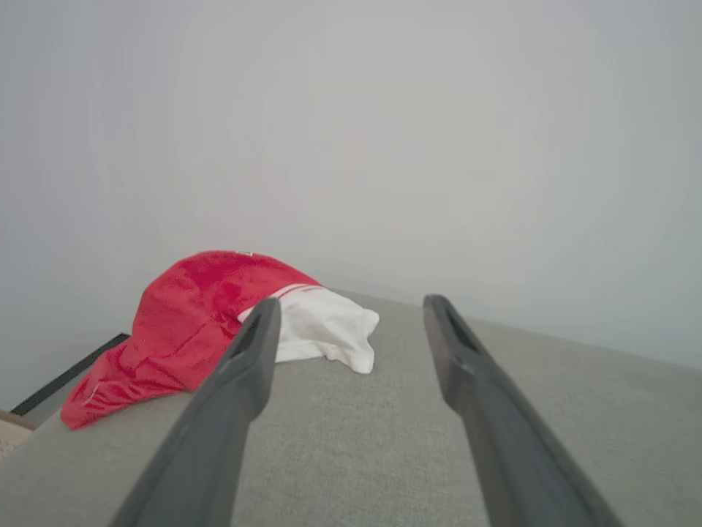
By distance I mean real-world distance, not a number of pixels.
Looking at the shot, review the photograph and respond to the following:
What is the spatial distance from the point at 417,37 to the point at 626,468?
1.940ft

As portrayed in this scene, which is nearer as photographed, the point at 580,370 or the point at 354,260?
the point at 580,370

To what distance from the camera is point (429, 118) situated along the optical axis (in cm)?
58.4

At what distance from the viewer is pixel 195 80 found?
61.5cm

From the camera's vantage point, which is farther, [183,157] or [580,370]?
[183,157]

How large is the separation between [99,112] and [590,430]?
0.89 m

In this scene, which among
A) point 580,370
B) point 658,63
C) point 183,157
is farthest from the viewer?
point 183,157

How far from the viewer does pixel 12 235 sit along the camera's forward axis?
604 mm

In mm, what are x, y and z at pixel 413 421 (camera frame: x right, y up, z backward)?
(55, -139, -321)

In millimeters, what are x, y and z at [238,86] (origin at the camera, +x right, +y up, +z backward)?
(-193, 304, -607)

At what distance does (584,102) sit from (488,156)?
0.17m

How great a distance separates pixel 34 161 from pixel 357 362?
675 millimetres

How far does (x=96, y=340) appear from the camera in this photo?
34.33 inches

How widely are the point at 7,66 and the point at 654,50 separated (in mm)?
1007

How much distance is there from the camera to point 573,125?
1.861 feet

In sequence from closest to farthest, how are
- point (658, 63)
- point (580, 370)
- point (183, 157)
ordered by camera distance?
point (580, 370) → point (658, 63) → point (183, 157)

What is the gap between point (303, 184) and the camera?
65.6cm

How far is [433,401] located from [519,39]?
0.54 meters

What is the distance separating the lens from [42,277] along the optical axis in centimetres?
68.3

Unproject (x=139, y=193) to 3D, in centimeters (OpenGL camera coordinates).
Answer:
(-42.6, 14.1, -71.8)

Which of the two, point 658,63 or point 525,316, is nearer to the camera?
point 658,63

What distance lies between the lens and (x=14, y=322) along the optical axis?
25.63 inches

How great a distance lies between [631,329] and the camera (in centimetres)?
67.7
